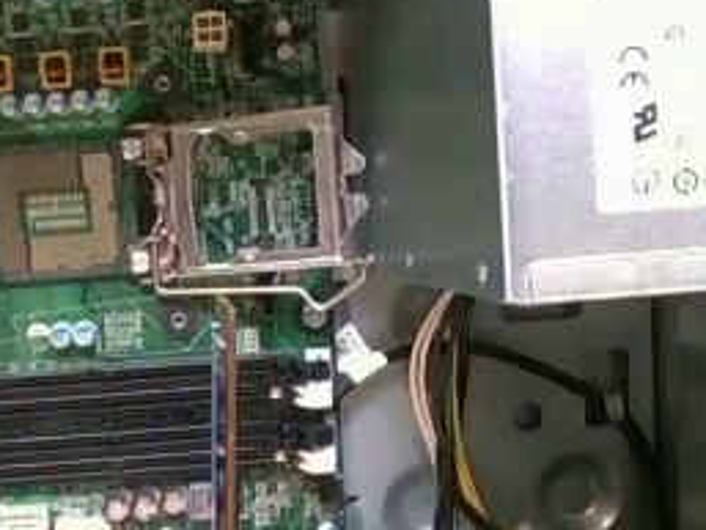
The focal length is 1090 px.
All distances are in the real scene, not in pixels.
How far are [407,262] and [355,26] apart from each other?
8.9 centimetres

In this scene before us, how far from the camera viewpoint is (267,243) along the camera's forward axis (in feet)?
1.145

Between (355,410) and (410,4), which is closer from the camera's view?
(410,4)

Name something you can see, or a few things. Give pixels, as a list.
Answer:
- ram (221, 448)

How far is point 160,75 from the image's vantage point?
341 millimetres

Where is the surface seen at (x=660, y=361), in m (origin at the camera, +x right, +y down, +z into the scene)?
(0.101, 0.033, 0.385)

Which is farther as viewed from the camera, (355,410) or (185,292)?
(355,410)

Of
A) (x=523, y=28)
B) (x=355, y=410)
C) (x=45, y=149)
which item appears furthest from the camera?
(x=355, y=410)

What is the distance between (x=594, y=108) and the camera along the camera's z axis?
21.7 cm

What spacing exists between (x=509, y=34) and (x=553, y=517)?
0.714ft

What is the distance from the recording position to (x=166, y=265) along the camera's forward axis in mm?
339

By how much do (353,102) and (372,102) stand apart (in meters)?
0.028

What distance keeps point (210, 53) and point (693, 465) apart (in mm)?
200

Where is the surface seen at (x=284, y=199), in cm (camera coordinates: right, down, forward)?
(-2.2, -2.1, 35.0)

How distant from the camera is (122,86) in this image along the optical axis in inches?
13.32

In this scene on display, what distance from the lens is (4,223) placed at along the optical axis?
1.089 ft

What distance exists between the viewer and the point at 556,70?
0.215m

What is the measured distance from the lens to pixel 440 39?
247 mm
